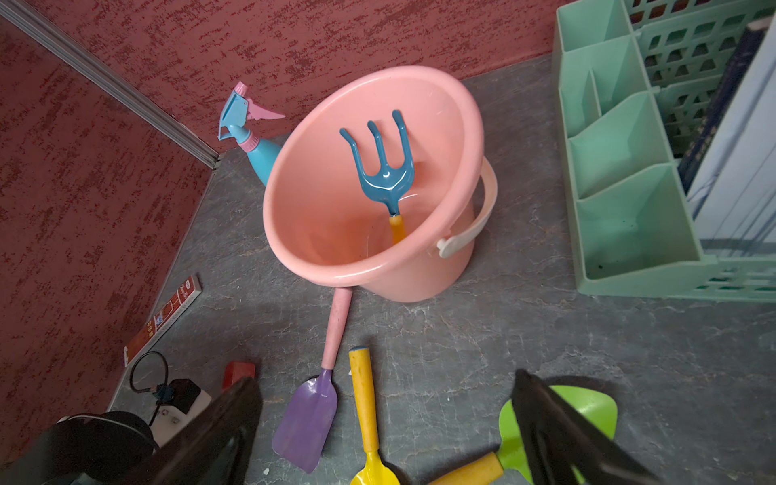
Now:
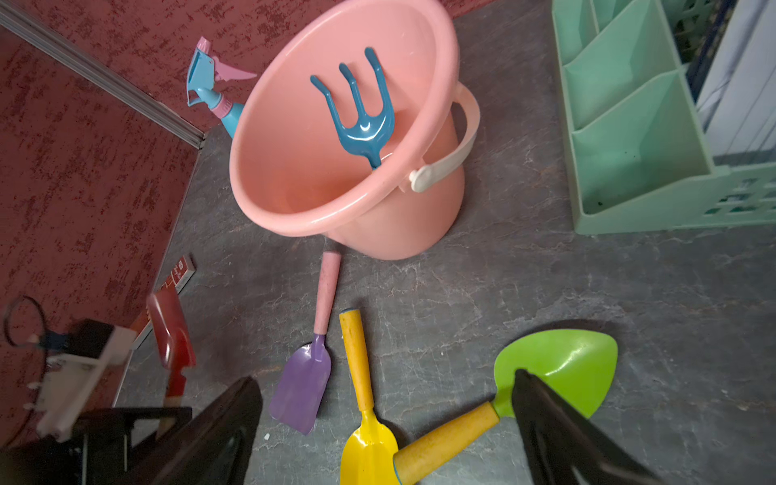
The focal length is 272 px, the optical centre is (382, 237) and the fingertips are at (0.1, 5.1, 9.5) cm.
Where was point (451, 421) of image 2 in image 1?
[457, 470]
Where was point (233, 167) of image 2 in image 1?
[266, 211]
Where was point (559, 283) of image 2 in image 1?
[562, 340]
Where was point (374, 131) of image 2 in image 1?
[394, 182]
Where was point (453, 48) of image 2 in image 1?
[479, 134]
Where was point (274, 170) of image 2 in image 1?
[299, 211]
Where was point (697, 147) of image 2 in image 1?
[687, 232]
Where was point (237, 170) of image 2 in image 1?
[269, 213]
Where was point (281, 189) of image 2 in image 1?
[306, 230]
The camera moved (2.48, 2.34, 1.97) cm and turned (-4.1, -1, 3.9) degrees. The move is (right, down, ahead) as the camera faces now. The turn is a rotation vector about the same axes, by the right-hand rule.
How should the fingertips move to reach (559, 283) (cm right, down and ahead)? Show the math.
In image 1: (562, 340)
Lens distortion: small, but non-square pixels can throw off triangulation
Depth by eye: about 26.4 cm
Right of the camera: about 17.2 cm
Down from the camera: about 4.2 cm
From the fingertips = (right, down, depth) - fingertips = (17.2, 4.2, 26.4) - (0.1, 5.1, 9.5) = (17.1, -0.9, 16.9) cm
Between the fingers? no
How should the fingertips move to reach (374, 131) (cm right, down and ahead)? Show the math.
In image 1: (394, 182)
Lens distortion: small, but non-square pixels can throw off triangulation
Depth by eye: about 30.6 cm
Right of the camera: about -0.9 cm
Down from the camera: about -11.1 cm
From the fingertips = (right, down, depth) - fingertips = (-0.9, -11.1, 30.6) - (0.1, 5.1, 9.5) = (-1.0, -16.2, 21.1) cm
Between the fingers? no
